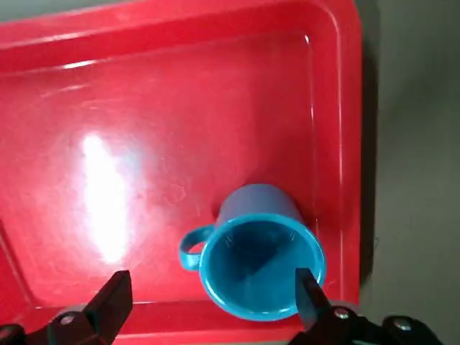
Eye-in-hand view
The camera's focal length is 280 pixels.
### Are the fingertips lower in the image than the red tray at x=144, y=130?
yes

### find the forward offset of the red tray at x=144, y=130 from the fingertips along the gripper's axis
6.9 cm

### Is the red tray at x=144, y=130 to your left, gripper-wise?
yes

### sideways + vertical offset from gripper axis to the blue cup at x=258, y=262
right 3.0 cm / down 2.5 cm

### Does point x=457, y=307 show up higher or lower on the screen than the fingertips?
lower

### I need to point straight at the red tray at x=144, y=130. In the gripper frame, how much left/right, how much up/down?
left 5.9 cm / up 8.1 cm

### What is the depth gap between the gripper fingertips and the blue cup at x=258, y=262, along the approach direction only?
6.7 cm

